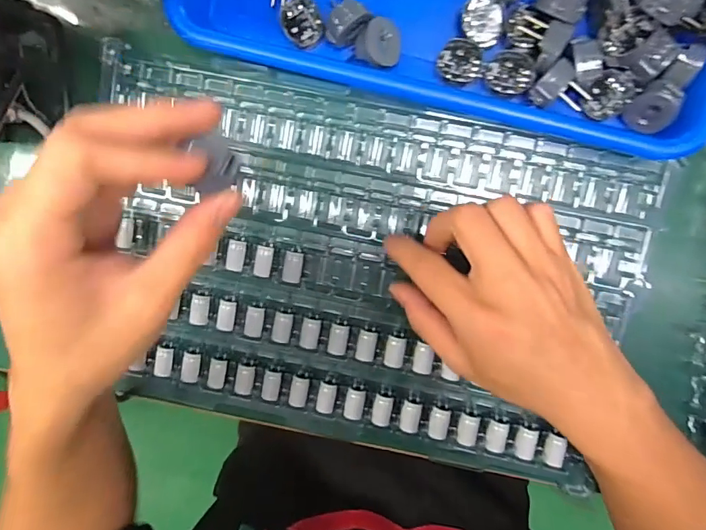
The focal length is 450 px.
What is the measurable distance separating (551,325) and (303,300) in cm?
15.5

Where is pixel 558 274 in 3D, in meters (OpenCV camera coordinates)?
(0.105, 0.005, 0.226)

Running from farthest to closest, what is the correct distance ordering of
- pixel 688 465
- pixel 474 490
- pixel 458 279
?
pixel 474 490, pixel 688 465, pixel 458 279

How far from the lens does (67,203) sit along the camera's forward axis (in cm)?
14.9

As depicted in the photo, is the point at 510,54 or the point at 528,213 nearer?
the point at 528,213

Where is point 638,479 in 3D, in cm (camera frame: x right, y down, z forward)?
(15.5, 11.6, 24.1)

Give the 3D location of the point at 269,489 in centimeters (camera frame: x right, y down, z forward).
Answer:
(-8.3, 22.3, 44.2)

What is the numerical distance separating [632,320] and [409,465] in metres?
0.203

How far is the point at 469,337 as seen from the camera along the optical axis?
0.220 m

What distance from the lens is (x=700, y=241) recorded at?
0.968ft

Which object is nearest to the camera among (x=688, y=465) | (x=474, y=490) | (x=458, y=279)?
(x=458, y=279)

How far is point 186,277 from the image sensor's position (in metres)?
0.183

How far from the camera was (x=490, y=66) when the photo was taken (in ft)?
0.886

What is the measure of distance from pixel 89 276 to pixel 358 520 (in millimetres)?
281

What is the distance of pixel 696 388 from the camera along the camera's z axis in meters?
0.296

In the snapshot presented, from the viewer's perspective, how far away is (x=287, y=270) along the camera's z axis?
0.298m

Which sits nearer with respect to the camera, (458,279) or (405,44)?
(458,279)

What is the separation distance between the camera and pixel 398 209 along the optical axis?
295 millimetres

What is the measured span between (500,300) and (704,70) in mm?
178

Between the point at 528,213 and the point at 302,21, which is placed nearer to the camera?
the point at 528,213

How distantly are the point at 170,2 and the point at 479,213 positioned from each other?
22.1cm

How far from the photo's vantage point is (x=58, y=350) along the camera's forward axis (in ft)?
0.546
